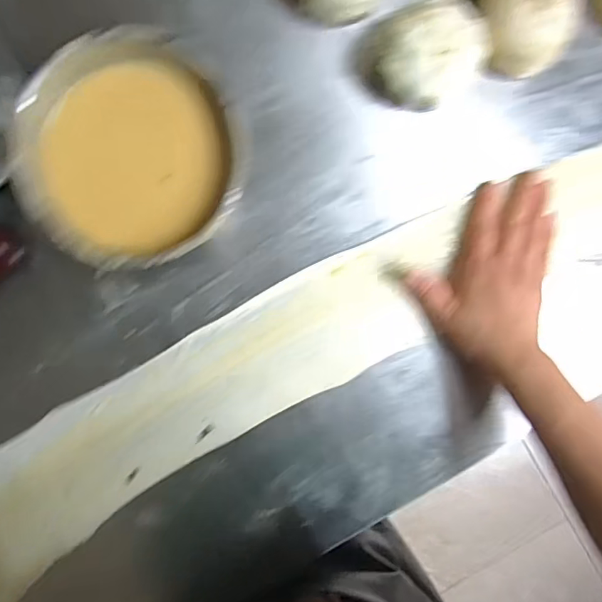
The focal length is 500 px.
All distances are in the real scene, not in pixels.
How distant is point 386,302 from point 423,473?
0.16 metres

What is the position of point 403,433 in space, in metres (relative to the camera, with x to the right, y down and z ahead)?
(0.094, 0.124, 0.457)

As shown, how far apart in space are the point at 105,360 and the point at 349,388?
0.22 m

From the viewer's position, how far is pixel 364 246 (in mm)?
457

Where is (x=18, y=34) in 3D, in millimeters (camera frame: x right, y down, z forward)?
(-250, -233, 445)

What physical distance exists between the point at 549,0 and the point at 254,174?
10.73 inches

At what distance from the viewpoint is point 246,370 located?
1.459 feet

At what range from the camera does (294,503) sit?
0.45 meters

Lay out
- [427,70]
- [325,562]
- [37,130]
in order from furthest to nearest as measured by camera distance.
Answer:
[325,562] → [427,70] → [37,130]

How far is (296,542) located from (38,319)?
0.32 meters

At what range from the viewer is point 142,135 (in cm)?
39.6

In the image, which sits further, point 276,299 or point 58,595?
point 58,595

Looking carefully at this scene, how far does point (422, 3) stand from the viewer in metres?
0.42

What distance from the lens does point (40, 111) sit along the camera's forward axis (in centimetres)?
37.0

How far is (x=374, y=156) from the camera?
1.507ft

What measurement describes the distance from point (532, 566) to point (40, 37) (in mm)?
1559

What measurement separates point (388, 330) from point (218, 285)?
0.521 feet

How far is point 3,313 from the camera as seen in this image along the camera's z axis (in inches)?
17.17

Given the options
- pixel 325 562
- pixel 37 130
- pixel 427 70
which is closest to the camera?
pixel 37 130

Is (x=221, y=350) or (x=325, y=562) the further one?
(x=325, y=562)

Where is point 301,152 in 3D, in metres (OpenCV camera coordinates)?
(-0.001, -0.131, 0.463)

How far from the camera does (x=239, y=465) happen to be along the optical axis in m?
0.45
